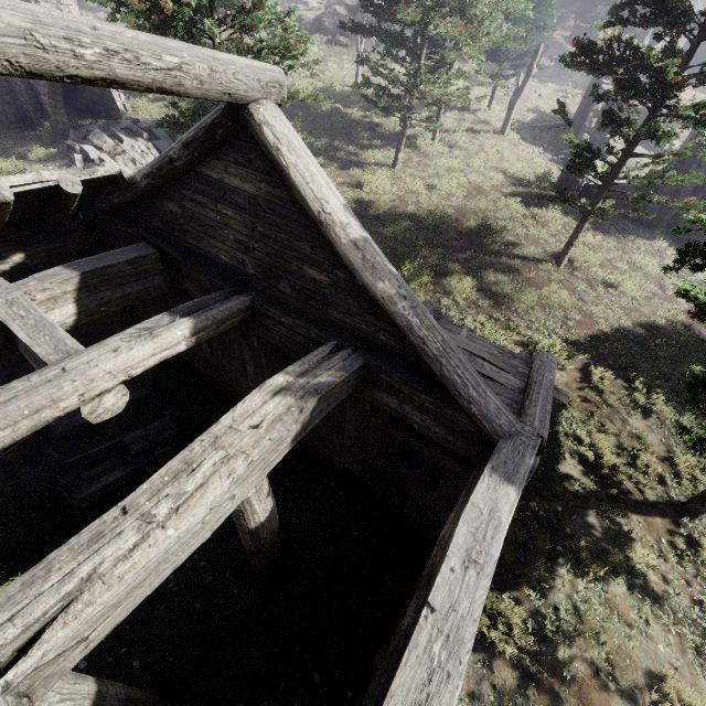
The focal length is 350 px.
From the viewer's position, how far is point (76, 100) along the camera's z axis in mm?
21891

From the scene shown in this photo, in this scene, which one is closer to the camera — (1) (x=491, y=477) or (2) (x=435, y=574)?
(2) (x=435, y=574)

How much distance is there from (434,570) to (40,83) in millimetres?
26218

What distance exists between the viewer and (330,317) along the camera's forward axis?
4.95 m

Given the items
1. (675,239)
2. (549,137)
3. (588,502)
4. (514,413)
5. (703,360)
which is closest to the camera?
(514,413)

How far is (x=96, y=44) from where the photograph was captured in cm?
281

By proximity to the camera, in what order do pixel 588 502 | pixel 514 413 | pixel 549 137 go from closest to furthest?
pixel 514 413 < pixel 588 502 < pixel 549 137

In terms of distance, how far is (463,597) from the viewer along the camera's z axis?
2705mm

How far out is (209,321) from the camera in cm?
498

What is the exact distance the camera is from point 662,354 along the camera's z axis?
472 inches

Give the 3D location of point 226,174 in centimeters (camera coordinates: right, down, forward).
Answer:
(-174, -245, 486)

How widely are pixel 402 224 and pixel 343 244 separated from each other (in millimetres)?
12487

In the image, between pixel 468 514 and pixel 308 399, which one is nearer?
pixel 468 514

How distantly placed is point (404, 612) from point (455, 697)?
3.77 metres

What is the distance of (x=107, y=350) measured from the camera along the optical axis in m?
4.25

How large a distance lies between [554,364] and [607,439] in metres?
5.36

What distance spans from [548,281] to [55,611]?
1605 cm

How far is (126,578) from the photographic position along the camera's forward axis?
8.49ft

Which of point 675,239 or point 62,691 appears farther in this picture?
point 675,239

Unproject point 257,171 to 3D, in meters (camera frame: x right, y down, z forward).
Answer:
(-1.23, -2.34, 4.55)

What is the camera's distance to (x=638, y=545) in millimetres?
7348

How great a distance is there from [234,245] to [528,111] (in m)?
38.9

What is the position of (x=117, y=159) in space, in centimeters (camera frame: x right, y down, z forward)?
(-1079, -887, 1617)
